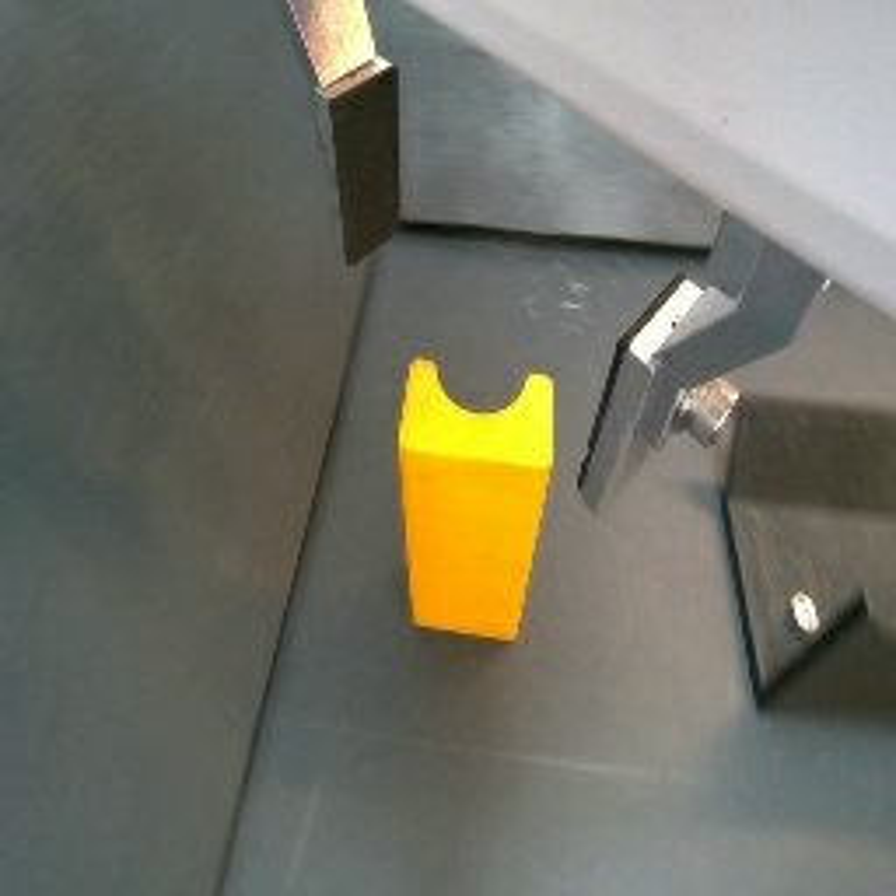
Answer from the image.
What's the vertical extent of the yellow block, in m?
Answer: About 0.101 metres
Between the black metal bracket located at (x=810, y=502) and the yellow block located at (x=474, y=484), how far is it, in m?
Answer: About 0.194 metres
